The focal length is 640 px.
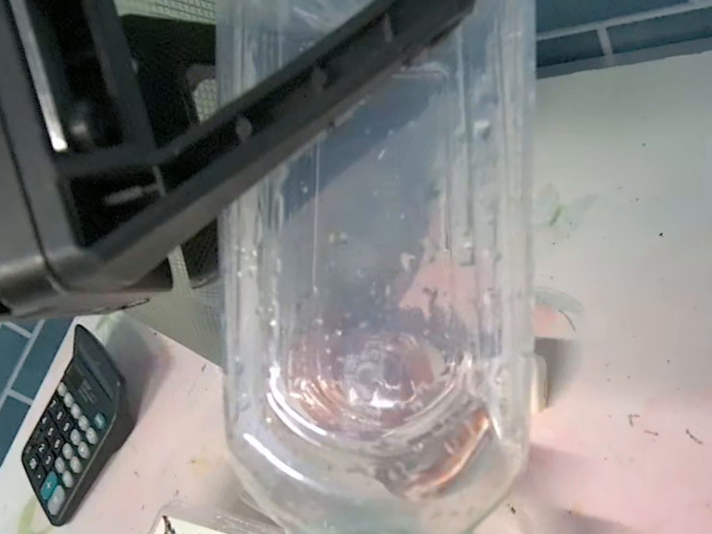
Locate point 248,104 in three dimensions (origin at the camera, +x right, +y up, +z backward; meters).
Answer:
(-0.017, 0.023, -0.107)

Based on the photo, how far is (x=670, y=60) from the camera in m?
0.459

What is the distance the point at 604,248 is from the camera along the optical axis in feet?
1.340

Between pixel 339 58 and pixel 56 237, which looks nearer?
pixel 56 237

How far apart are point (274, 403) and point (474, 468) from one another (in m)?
0.040

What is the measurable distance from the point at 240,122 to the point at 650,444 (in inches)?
11.94

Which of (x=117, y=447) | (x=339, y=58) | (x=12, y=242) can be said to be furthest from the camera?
(x=117, y=447)

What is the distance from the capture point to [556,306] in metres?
0.404

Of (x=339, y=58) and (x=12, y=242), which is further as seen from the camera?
(x=339, y=58)

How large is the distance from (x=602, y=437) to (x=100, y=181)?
1.042ft

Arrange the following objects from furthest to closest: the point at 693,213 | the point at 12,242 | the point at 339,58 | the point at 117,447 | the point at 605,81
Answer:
the point at 117,447 → the point at 605,81 → the point at 693,213 → the point at 339,58 → the point at 12,242

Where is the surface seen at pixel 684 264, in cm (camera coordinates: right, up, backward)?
(18.9, -0.1, -37.6)

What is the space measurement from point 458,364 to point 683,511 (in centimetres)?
25.1

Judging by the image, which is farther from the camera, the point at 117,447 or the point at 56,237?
the point at 117,447

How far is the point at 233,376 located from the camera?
0.125m

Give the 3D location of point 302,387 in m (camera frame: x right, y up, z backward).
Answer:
(-0.010, -0.022, -0.122)

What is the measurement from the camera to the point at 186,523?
390 mm

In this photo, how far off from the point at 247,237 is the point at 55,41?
43 millimetres

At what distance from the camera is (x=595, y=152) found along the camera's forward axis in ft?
1.482

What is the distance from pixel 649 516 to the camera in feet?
1.025

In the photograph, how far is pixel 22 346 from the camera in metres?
0.737

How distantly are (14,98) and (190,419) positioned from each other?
1.544 feet

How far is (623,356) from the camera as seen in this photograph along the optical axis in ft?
1.195
